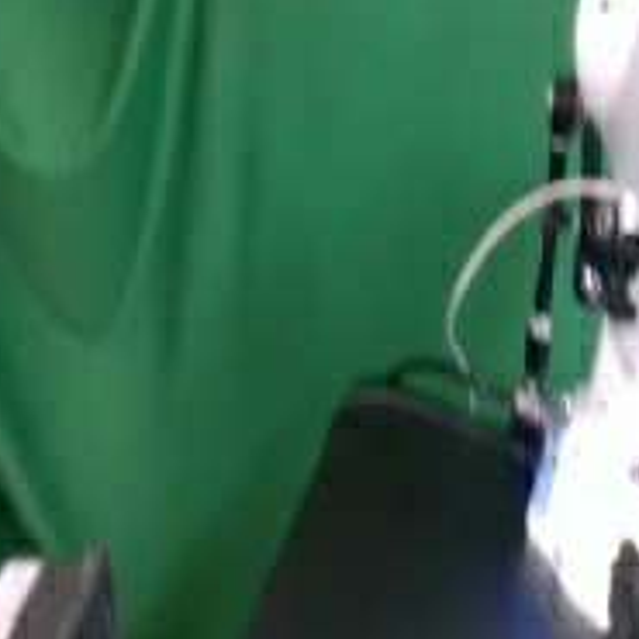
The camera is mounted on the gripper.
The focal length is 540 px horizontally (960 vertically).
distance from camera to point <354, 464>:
27.9 inches
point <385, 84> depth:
37.5 inches
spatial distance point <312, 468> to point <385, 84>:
18.7 inches
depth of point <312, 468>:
45.5 inches
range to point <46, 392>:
43.3 inches
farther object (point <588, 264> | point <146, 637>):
point <146, 637>
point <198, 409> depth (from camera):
45.6 inches
